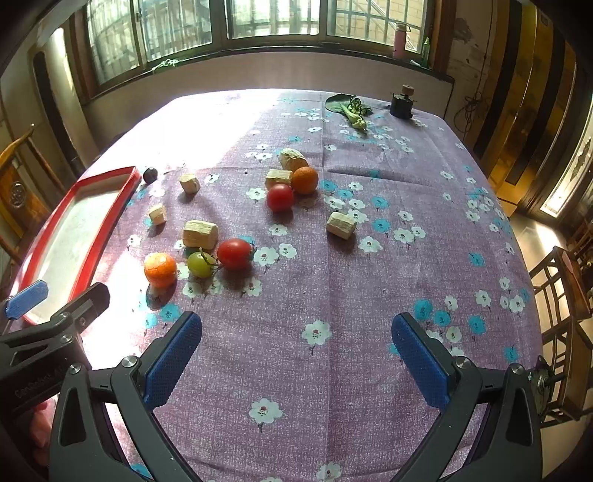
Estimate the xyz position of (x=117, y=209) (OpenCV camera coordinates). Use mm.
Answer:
(-266, -56, 262)

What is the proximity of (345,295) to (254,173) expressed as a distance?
21.4cm

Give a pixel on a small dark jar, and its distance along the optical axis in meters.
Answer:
(401, 102), 0.444 meters

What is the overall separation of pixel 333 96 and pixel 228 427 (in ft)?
2.180

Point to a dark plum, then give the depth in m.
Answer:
(150, 175), 0.308 m

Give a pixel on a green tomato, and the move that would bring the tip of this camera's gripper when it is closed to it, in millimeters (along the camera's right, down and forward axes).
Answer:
(200, 264), offset (-91, -20, 76)

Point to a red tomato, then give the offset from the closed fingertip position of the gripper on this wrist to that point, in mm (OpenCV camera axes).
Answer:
(234, 253), offset (-57, -31, 77)

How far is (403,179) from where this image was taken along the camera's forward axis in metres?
0.313

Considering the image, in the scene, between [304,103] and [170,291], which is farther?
[304,103]

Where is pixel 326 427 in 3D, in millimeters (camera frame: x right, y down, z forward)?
(25, 142, 137)

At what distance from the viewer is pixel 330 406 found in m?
0.148

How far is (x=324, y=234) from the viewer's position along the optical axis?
248 millimetres

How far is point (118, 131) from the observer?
1.263 meters

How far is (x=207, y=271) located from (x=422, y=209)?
0.917ft

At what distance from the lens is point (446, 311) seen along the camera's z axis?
0.190 meters

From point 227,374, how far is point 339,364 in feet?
0.308

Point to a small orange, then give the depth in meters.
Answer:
(305, 180), 0.267 meters

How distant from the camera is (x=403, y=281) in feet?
0.699

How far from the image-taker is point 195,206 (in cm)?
28.0

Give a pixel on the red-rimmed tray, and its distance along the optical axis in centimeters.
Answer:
(111, 215), 25.0 centimeters

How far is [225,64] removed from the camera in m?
0.950

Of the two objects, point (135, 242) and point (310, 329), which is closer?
point (310, 329)

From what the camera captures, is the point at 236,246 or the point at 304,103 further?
the point at 304,103
